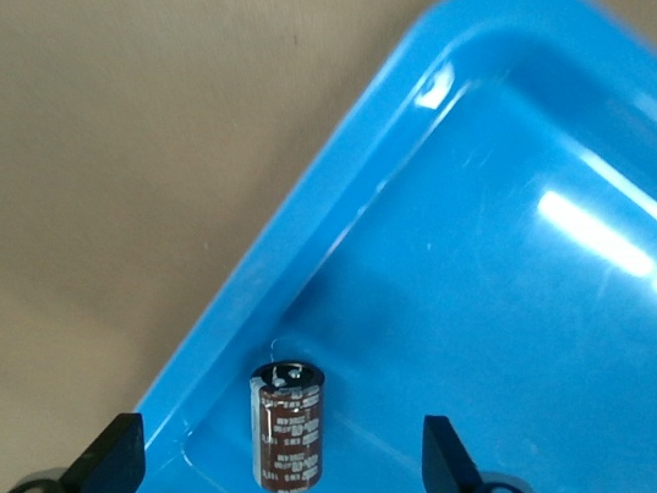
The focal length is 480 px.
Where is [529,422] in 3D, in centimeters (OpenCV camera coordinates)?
(8.1, 7.2, 19.1)

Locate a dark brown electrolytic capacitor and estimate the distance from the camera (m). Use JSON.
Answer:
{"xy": [289, 441], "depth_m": 0.180}

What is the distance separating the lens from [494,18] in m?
0.14

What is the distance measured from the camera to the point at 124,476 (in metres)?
0.13

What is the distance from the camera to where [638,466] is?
0.19m

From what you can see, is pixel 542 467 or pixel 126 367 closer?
pixel 542 467

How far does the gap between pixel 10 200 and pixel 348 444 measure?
18.8 centimetres

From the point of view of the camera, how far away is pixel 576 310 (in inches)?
7.07

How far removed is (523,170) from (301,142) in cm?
8.2

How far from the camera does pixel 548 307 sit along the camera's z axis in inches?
7.11

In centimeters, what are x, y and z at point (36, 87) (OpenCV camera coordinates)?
(-12.4, -6.7, 19.8)

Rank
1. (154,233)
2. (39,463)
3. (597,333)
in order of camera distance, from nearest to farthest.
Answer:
1. (597,333)
2. (154,233)
3. (39,463)

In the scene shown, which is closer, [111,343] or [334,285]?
[334,285]

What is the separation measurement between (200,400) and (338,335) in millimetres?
63

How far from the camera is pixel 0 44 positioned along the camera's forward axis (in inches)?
7.74

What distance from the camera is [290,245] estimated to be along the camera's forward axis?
0.16m

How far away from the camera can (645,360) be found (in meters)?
0.18

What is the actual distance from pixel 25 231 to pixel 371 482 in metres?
0.20
